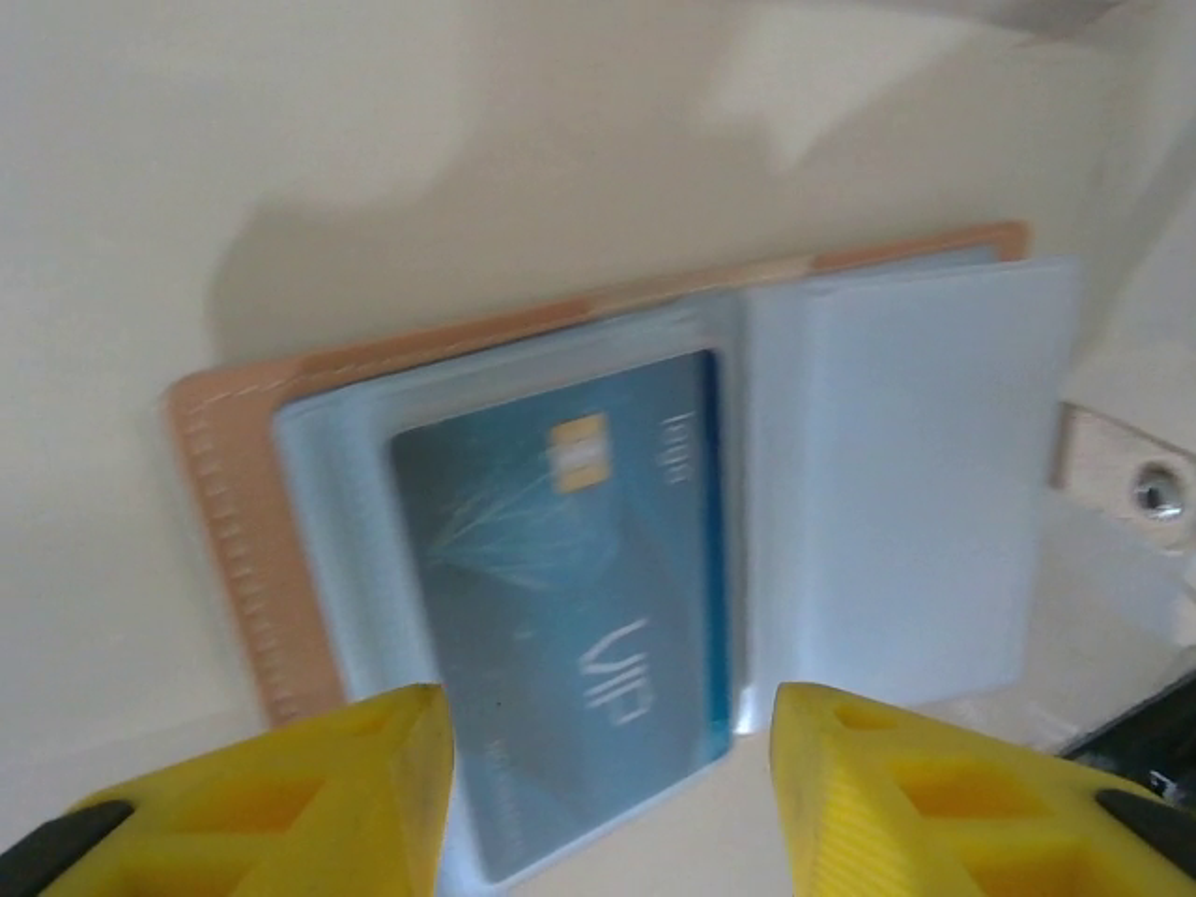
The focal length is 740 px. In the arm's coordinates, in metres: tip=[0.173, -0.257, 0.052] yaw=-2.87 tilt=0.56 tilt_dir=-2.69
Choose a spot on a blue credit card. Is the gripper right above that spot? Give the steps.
Blue credit card: pixel (563, 598)
Spot straight below the gripper: (525, 627)
Gap right in the picture ~ 0.006 m
Gap up in the picture ~ 0.003 m
Picture right, in the arm's axes = (cos(yaw), sin(yaw)) = (cos(-2.87), sin(-2.87)) = (-0.963, -0.268)
Picture up, in the arm's axes = (-sin(yaw), cos(yaw)) = (0.268, -0.963)
Move = gap right * picture right + gap up * picture up = 0.006 * (-0.963, -0.268) + 0.003 * (0.268, -0.963) = (-0.005, -0.004) m
Target = tip + move = (0.173, -0.257) + (-0.005, -0.004) = (0.168, -0.261) m
Length of the move = sqrt((-0.005)**2 + (-0.004)**2) = 0.006 m
Lined up (within 0.02 m)? 0.006 < 0.02, so yes
